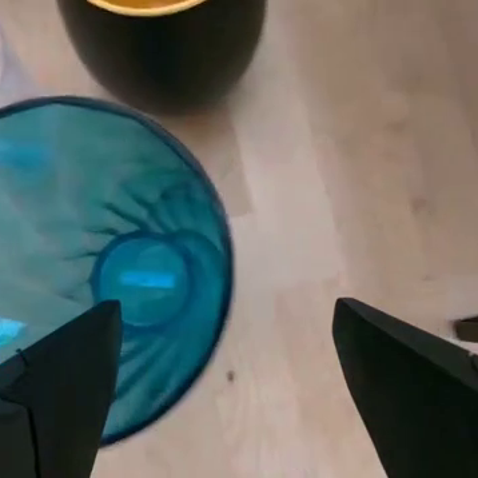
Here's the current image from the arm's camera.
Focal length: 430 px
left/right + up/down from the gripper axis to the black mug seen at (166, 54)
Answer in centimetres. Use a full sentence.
In the end effector's frame, pointing the fingers straight at the black mug seen at (166, 54) calls for a shift of 1.9 centimetres to the left and 6.7 centimetres up.

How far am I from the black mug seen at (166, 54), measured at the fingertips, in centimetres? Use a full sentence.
The distance from the fingertips to the black mug seen at (166, 54) is 12.7 centimetres.

